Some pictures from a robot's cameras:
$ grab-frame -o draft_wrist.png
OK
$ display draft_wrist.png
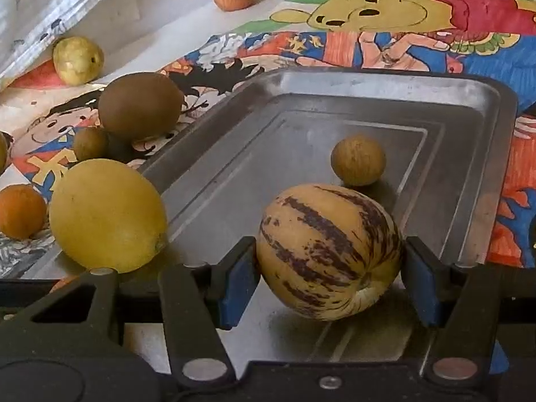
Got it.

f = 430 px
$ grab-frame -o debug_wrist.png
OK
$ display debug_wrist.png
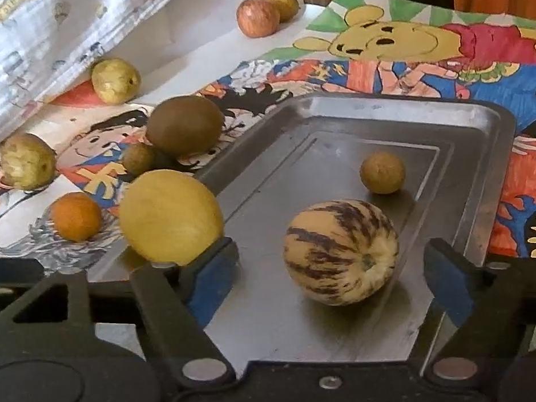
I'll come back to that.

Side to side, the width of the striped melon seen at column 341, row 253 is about 5.2cm.
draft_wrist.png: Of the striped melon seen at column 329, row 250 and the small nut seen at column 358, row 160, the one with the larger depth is the small nut.
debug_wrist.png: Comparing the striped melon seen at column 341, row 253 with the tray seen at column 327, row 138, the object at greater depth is the tray.
